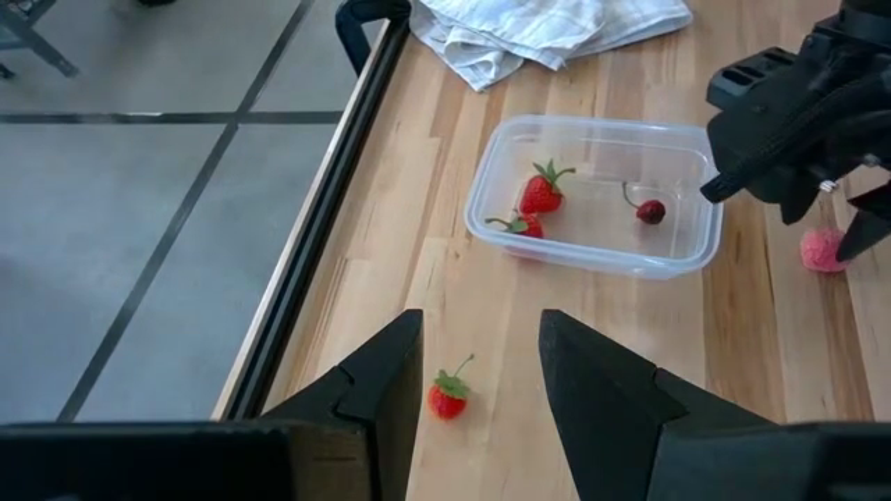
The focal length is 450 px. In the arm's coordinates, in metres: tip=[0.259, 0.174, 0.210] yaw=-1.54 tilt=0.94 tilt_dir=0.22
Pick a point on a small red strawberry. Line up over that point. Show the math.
Small red strawberry: at (447, 397)
Going straight down, the gripper lands at: (555, 460)
Gap right in the picture ≈ -0.068 m
Gap up in the picture ≈ 0.042 m
Picture right, in the arm's axes = (cos(yaw), sin(yaw)) = (cos(-1.54), sin(-1.54)) = (0.031, -1.000)
Picture up, in the arm's axes = (-sin(yaw), cos(yaw)) = (1.000, 0.031)
Move = gap right × picture right + gap up × picture up = -0.068 × (0.031, -1.000) + 0.042 × (1.000, 0.031) = (0.040, 0.069) m
Goal = tip + move = (0.259, 0.174) + (0.040, 0.069) = (0.299, 0.243) m
Distance to move = √(0.040² + 0.069²) = 0.080 m
Lined up already (within 0.02 m)? 0.080 ≥ 0.02, so no
